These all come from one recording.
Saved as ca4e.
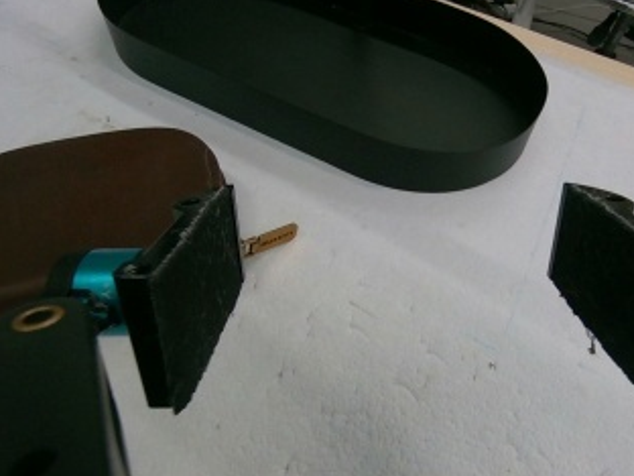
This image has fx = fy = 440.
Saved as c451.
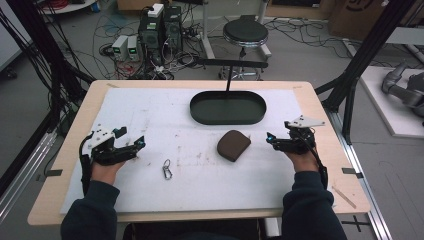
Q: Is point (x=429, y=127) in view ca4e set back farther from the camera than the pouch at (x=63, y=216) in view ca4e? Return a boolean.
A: True
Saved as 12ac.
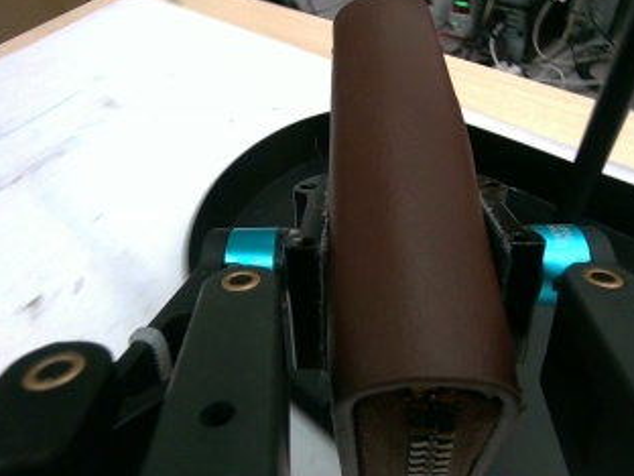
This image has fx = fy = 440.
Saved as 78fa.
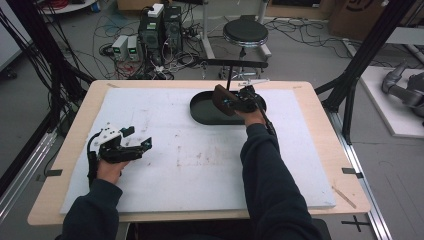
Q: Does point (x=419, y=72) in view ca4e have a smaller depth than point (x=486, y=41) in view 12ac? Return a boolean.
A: True
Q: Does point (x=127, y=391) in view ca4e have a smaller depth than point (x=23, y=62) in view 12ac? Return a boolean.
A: True
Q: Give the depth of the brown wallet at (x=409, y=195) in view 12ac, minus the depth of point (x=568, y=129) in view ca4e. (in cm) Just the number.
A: -18.2
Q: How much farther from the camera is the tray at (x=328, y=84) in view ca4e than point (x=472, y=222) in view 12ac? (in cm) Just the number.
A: 20.4
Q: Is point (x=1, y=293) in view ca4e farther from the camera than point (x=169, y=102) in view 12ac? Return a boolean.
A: False
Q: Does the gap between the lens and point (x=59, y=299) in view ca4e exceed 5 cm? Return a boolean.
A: True
